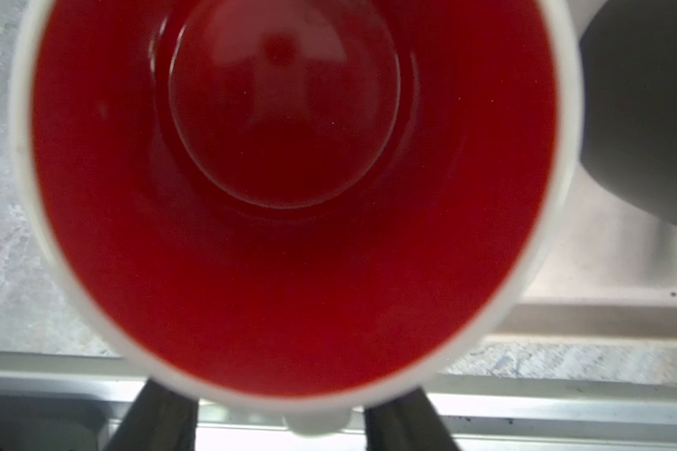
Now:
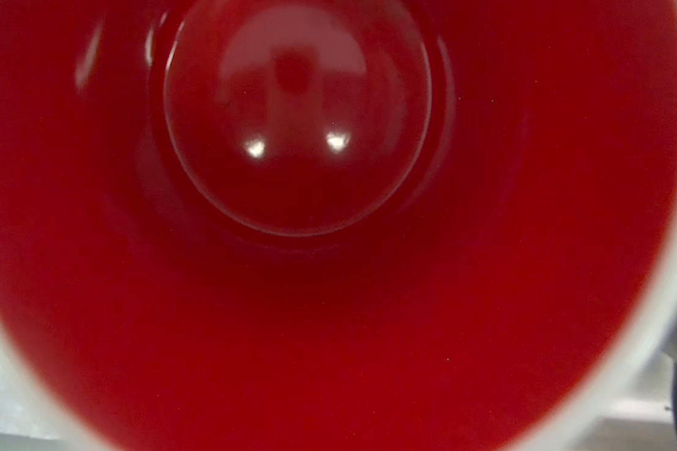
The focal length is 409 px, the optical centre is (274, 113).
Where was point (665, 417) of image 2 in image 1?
[673, 301]
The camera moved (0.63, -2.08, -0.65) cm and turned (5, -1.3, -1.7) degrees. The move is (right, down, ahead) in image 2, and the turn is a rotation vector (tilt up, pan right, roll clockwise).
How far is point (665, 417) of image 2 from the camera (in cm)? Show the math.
Match in image 1: (673, 301)
Lens distortion: small, but non-square pixels can throw off triangulation
Depth by eye ≈ 14.8 cm
